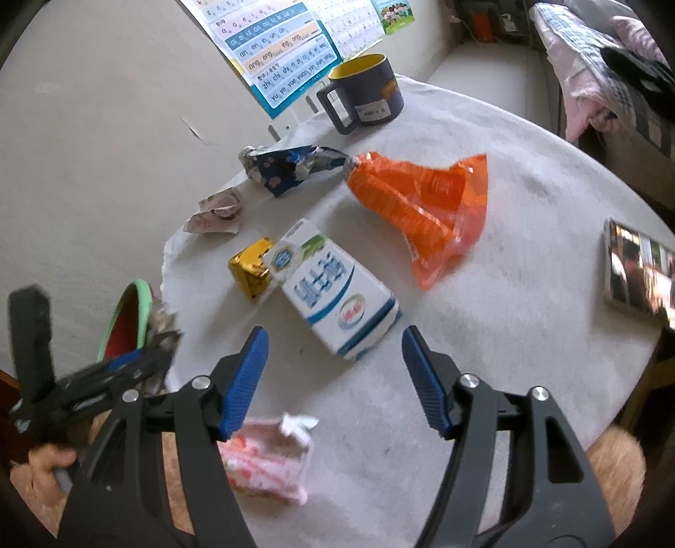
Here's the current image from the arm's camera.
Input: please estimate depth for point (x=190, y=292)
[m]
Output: Close to 0.30 m.
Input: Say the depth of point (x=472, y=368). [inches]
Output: I'd say 5 in.
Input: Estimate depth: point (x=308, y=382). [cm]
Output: Point (x=308, y=382) sits about 18 cm away.
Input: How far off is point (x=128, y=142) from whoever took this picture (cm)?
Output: Maybe 38 cm.
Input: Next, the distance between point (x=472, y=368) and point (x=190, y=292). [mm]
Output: About 324 mm.
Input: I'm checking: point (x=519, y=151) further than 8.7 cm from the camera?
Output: yes
